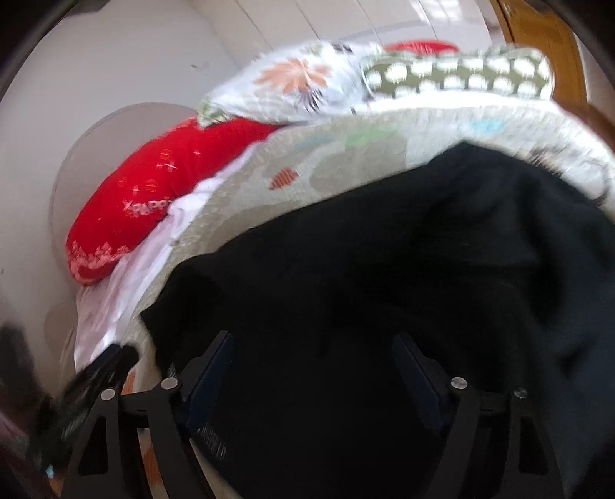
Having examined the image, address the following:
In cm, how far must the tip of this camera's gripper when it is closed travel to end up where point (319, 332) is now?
0.8

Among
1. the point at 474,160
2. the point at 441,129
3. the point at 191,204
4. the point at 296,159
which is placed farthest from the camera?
the point at 191,204

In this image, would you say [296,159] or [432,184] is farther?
[296,159]

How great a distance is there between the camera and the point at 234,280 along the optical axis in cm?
18.0

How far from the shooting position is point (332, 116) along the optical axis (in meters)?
0.411

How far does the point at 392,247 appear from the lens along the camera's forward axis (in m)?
0.141

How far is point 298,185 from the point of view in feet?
0.953

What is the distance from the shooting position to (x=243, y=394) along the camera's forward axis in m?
0.136

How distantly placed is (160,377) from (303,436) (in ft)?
0.637

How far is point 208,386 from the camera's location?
0.076 m

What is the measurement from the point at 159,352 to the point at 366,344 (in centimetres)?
20.7

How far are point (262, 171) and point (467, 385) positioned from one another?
395mm

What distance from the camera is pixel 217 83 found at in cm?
141.7

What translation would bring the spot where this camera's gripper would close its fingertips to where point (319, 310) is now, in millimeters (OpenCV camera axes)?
(5, -14, 13)

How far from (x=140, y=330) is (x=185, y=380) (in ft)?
1.010

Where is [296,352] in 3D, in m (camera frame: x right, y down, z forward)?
(-0.008, 0.048, 0.136)

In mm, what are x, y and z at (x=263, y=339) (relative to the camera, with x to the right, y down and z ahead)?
(-30, 45, 151)

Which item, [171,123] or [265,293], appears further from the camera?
[171,123]

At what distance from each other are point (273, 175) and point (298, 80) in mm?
294

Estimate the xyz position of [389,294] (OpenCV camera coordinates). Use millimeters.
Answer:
(46, 12, 130)

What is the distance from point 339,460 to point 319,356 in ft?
0.196

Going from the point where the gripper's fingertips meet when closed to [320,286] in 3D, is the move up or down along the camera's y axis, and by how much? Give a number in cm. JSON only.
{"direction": "up", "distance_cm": 2.8}

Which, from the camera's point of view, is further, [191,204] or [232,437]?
[191,204]

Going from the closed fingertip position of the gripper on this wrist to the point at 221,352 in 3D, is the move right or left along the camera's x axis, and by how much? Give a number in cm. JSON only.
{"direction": "left", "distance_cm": 3.9}

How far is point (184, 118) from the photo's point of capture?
128.9 cm

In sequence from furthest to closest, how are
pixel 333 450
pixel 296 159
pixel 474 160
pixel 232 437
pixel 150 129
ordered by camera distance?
pixel 150 129, pixel 296 159, pixel 474 160, pixel 232 437, pixel 333 450

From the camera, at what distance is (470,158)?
14.4 cm
